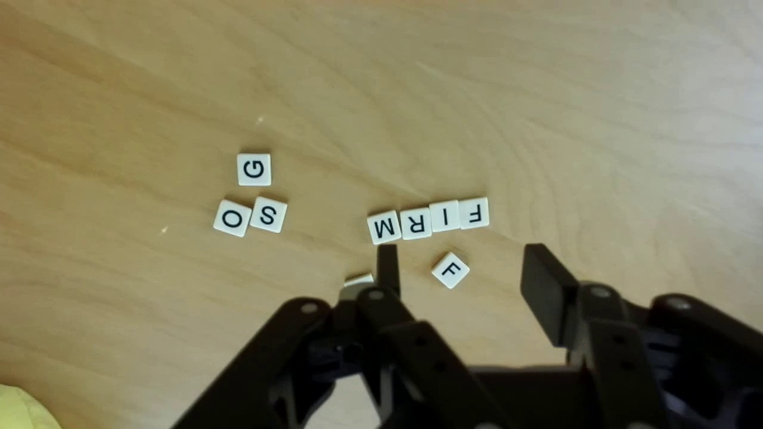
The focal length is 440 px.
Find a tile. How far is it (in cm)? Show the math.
Position in the image: (234, 213)
Edges: (217, 213), (247, 223)
Apparent size = sqrt((247 - 217)^2 + (223 - 213)^2) = 32 px
Real size: about 1.9 cm
Distance from the camera = focal length * real size / apparent size = 440 * 1.9 / 32 = 26.1 cm
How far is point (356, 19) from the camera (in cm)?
24.6
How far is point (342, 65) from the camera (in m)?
0.252
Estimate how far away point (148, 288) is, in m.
0.275
